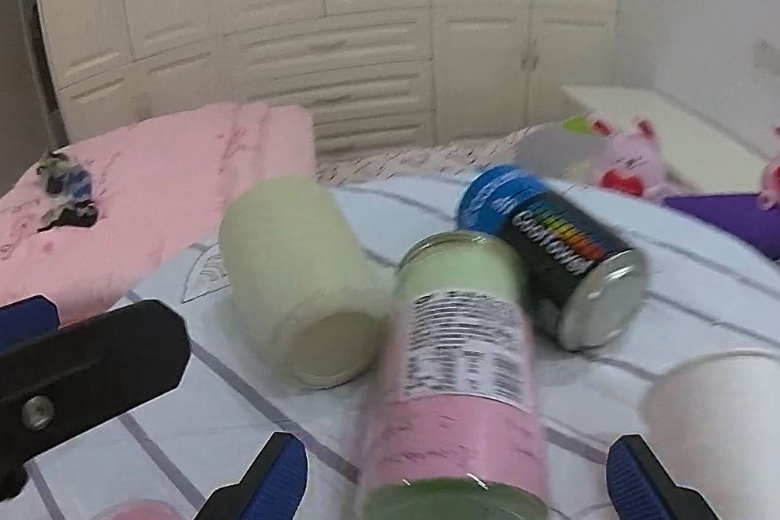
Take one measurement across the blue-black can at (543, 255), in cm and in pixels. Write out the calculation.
Actual span: about 12.3 cm
Endpoints: (464, 192), (628, 323)
Apparent span = sqrt((628 - 464)^2 + (323 - 192)^2) = 210 px
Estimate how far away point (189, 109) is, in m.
1.548
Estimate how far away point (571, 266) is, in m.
0.227
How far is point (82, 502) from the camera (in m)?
0.174
